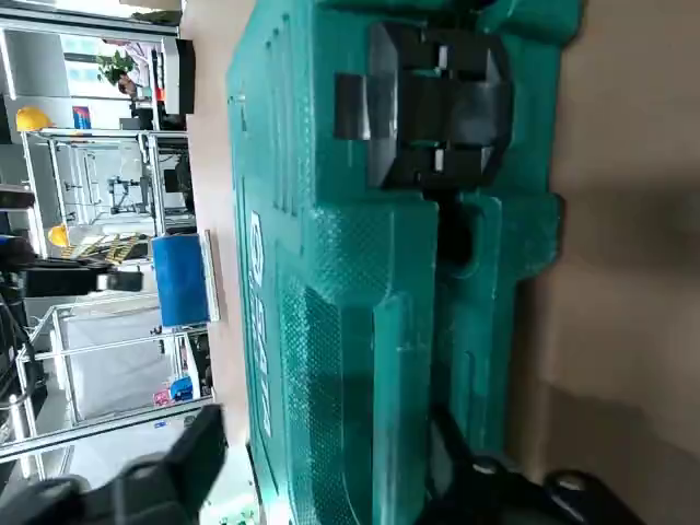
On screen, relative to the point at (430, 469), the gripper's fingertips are higher.
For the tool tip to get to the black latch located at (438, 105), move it 1 inch to the right, 4 inches up and 1 inch back.
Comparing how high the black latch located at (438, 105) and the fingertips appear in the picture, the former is higher.
